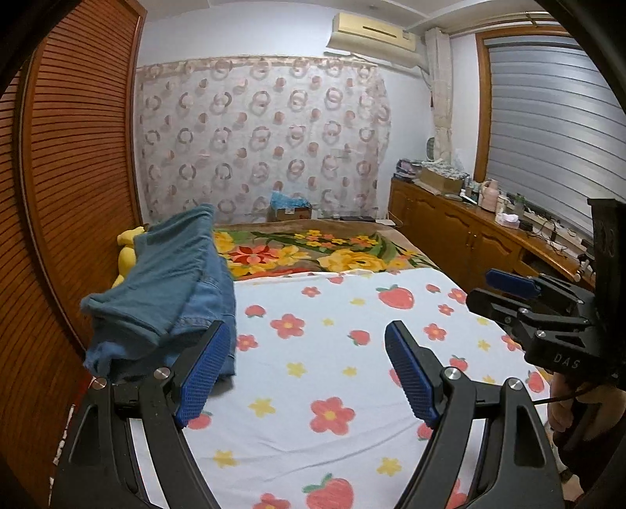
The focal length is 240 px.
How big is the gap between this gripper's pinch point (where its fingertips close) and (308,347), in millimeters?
229

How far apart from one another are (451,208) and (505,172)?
65.0 cm

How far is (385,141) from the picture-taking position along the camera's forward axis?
201.5cm

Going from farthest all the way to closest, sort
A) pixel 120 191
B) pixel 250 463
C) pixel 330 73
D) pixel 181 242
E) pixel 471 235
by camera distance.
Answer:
pixel 330 73 > pixel 471 235 > pixel 120 191 > pixel 181 242 > pixel 250 463

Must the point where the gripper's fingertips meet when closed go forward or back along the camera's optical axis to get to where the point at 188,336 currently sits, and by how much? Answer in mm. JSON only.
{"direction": "forward", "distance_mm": 91}

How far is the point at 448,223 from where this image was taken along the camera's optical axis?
155.9cm

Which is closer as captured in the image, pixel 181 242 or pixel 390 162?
pixel 181 242

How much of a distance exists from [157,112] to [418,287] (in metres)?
2.263

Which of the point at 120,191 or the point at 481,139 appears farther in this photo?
the point at 481,139

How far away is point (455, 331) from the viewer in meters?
0.367

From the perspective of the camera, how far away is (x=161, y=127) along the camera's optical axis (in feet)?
5.120

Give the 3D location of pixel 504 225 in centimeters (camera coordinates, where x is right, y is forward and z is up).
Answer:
(123.1, 113.9, 23.9)

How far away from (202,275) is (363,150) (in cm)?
214.2

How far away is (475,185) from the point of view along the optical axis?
155.8cm

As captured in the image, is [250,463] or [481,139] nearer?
[250,463]

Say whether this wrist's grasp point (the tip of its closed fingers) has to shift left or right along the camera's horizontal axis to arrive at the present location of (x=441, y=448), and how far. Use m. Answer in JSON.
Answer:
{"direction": "right", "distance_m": 0.035}

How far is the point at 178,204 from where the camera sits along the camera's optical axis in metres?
1.928

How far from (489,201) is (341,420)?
1864mm

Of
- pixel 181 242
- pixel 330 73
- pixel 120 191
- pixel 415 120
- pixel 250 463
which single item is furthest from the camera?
pixel 415 120

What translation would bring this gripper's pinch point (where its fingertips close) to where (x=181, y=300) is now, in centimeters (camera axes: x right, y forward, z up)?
(-13.3, 10.0, -0.5)

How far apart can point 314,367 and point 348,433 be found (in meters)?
0.107

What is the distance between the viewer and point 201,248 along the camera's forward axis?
0.995 ft

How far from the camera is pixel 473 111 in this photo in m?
1.427

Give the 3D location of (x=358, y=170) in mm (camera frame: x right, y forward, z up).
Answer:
(472, 2107, 862)

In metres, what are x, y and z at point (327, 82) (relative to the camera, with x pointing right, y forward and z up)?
(0.175, 1.690, 1.583)

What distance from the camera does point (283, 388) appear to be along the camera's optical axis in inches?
10.90

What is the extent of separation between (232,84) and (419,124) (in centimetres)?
180.7
